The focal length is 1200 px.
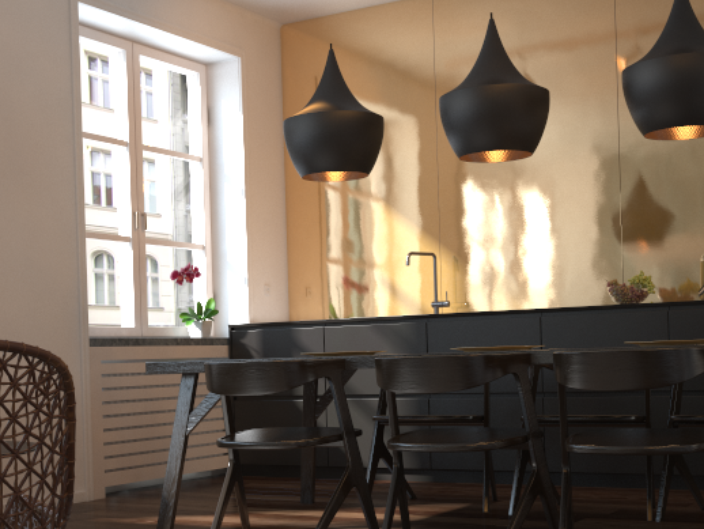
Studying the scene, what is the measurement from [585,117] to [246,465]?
8.94 ft

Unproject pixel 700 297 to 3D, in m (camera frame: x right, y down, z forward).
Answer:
(1.81, 0.18, 6.38)

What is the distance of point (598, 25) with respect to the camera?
6.73 m

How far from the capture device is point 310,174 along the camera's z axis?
16.6 ft

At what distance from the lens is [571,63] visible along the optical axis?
6796 mm

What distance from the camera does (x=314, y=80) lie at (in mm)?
7607

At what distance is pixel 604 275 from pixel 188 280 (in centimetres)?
230

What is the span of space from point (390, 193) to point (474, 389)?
1.58 metres

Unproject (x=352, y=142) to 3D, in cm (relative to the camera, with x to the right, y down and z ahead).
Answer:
(0, -48, 479)

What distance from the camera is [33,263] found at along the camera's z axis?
18.6 ft

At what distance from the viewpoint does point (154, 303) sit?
52076 millimetres

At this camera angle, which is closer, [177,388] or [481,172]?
[177,388]

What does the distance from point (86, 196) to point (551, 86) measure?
4558cm

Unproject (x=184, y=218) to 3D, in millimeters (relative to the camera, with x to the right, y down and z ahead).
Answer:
(-7523, -2058, 53876)

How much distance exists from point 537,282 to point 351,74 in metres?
1.76

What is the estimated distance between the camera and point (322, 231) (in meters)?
7.52

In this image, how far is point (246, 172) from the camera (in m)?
7.28

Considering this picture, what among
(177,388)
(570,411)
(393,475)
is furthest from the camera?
(177,388)

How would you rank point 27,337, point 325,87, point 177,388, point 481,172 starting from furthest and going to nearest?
1. point 481,172
2. point 177,388
3. point 27,337
4. point 325,87

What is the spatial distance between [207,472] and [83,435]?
1.28m

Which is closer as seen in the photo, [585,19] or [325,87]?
[325,87]

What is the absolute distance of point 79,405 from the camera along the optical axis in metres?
5.85

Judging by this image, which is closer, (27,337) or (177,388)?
(27,337)
